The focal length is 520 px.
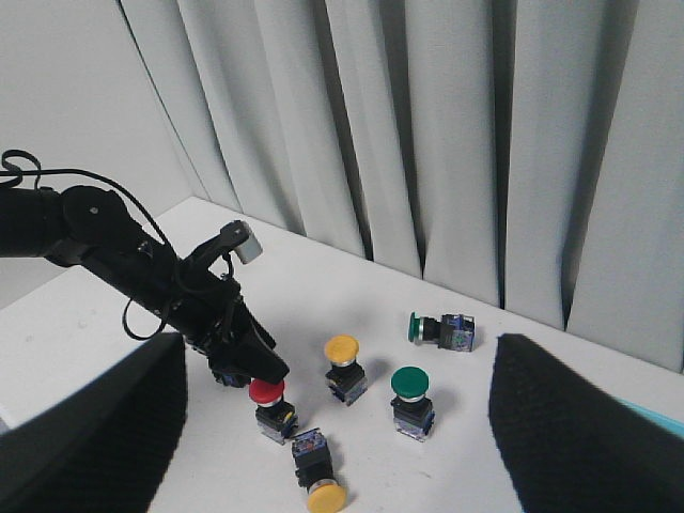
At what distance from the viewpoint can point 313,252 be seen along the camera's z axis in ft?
2.78

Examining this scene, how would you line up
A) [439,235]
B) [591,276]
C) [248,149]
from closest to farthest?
[591,276]
[439,235]
[248,149]

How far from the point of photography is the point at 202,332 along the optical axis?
483 millimetres

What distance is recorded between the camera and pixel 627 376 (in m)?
0.58

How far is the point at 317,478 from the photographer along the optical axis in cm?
51.5

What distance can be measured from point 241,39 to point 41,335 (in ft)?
1.72

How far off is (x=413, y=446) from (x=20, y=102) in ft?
2.35

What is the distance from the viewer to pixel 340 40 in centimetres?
57.8

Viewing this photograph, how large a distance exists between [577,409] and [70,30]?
2.954 ft

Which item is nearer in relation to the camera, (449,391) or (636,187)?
(636,187)

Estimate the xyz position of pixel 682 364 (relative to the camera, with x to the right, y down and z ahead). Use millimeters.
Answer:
(370, 130, 571)

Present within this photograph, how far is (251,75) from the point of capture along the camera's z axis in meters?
0.76

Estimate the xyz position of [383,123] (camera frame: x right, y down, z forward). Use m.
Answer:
(0.052, -0.141, 0.618)

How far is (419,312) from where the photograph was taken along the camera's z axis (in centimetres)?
70.6

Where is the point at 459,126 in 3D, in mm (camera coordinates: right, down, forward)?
(126, -123, 551)

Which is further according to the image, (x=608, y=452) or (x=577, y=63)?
(x=577, y=63)

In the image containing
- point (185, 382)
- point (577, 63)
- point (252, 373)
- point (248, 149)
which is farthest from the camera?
point (248, 149)

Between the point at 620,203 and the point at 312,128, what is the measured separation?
382 mm

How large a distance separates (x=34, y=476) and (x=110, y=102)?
35.91 inches

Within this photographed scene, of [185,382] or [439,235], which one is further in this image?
[439,235]

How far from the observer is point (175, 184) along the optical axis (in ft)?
3.34

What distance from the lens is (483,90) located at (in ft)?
1.71

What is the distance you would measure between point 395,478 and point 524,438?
471 mm
